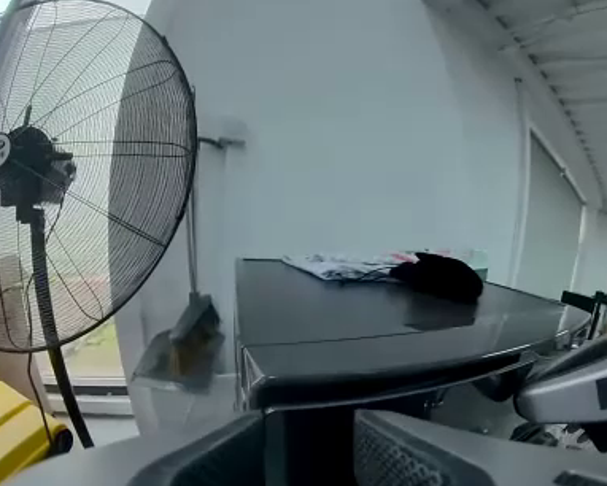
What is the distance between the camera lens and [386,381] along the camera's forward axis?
0.117 m

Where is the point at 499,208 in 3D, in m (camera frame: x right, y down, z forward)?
(1.427, -0.312, 1.503)

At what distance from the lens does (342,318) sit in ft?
0.613

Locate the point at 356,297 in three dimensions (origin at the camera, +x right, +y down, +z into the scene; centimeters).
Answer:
(6.1, 6.2, 26.6)

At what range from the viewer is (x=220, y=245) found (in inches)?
30.63

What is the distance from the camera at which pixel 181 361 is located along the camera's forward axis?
52.5 cm

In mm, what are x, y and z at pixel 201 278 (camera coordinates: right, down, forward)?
(-338, 110, 752)

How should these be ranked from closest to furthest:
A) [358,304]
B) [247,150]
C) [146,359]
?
[358,304] → [146,359] → [247,150]

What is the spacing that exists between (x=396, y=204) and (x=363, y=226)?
0.717 ft

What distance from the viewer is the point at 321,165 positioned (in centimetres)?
91.7

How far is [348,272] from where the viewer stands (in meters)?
0.367

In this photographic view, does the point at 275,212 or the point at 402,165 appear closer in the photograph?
the point at 275,212

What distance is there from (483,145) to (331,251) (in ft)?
4.514

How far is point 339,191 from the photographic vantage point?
3.126 ft

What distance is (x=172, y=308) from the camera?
718 millimetres

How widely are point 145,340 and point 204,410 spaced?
1.055 ft

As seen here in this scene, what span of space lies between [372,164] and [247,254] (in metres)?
0.645

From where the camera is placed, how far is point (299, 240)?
2.922 feet

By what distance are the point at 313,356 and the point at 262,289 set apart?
146 mm

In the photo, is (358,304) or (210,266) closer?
(358,304)

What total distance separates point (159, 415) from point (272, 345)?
0.689 m

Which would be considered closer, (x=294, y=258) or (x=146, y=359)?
(x=294, y=258)

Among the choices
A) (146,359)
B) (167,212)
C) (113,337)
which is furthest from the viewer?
(113,337)
